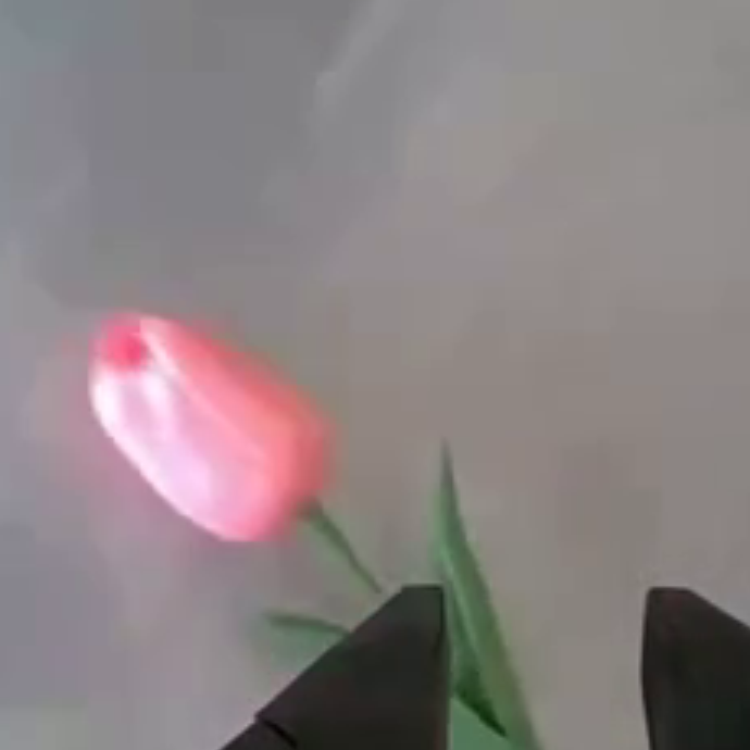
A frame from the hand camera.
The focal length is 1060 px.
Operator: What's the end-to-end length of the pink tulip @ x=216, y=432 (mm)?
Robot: 50 millimetres
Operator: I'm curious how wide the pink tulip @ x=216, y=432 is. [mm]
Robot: 30 millimetres
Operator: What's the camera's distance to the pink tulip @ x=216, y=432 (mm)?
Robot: 196 millimetres
